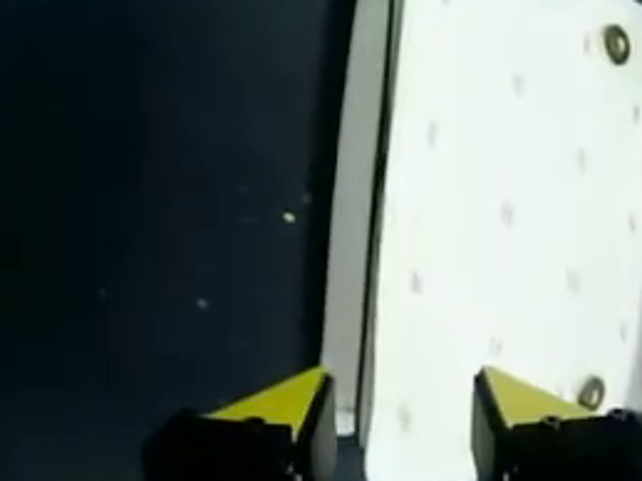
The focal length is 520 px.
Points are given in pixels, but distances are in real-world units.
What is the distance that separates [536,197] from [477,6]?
69 millimetres

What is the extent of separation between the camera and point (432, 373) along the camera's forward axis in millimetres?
162

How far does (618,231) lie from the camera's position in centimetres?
18.7

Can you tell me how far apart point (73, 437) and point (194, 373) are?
53 millimetres

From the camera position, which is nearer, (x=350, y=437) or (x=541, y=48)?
(x=541, y=48)

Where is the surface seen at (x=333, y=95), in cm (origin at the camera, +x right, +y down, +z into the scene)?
(0.4, -5.7, 20.1)

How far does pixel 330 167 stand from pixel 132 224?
0.079 meters

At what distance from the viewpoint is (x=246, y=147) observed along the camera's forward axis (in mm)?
187

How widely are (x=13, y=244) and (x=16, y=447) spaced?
0.072m

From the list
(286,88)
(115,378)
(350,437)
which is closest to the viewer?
(115,378)

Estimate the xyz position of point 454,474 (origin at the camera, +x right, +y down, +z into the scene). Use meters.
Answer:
(0.044, 0.085, 0.170)

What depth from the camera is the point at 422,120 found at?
15.2 centimetres

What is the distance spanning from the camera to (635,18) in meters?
0.181

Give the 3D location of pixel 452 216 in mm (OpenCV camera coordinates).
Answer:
(41, -7, 159)

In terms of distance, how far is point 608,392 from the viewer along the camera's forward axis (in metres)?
0.194

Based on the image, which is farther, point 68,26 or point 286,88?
point 286,88

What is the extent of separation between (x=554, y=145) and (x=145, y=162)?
0.143 metres

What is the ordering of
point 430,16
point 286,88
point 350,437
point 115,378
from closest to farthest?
point 430,16
point 115,378
point 286,88
point 350,437

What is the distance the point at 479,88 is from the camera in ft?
0.518

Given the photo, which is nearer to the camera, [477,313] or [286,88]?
[477,313]

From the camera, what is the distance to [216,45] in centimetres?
17.8

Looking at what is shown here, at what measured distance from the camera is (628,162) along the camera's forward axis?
18.6 centimetres

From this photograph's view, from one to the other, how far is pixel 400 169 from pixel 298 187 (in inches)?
2.22
